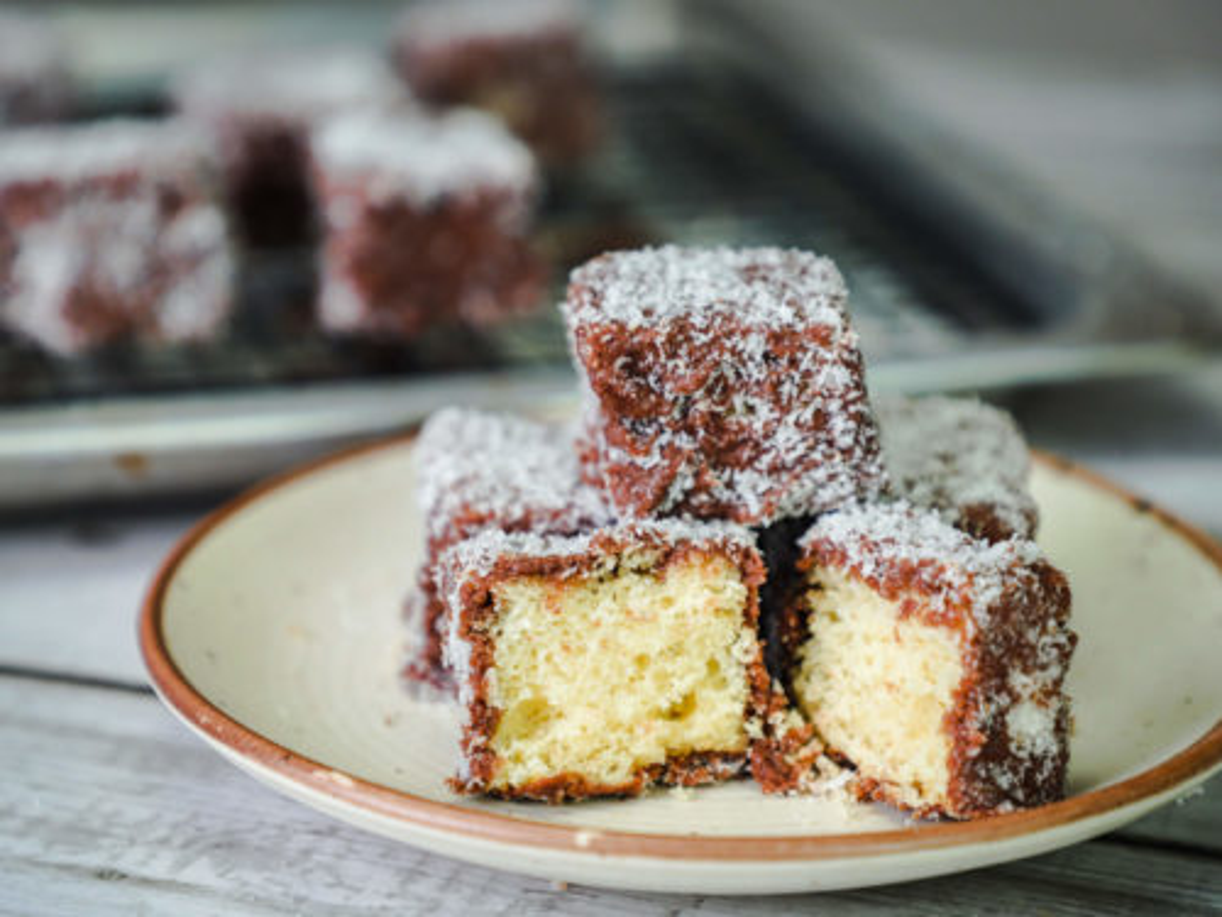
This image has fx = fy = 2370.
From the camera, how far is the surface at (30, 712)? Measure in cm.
39.5 cm.
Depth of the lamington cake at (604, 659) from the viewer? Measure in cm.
35.0 cm.
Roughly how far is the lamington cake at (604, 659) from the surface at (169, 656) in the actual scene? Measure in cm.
6.6 cm.
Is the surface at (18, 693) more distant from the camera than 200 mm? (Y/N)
Y.
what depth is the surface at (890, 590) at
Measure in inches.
13.4 in.
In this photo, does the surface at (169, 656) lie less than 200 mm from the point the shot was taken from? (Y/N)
N.
